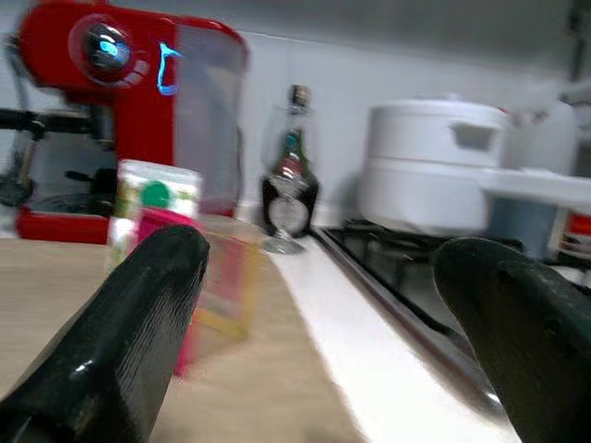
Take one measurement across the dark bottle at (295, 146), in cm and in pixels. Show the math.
Physical size: about 22.0 cm
Endpoints: (285, 226), (303, 87)
Size in the image = sqrt((303 - 285)^2 + (226 - 87)^2) = 140 px
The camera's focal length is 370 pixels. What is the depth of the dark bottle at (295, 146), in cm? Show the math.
Depth = focal length * physical size / size in the image = 370 * 22.0 / 140 = 58.1 cm
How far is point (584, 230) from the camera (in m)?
0.565
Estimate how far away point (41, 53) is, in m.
0.400
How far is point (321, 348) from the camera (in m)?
0.267
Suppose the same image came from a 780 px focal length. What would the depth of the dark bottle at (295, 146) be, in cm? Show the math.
Depth = focal length * physical size / size in the image = 780 * 22.0 / 140 = 122.6 cm
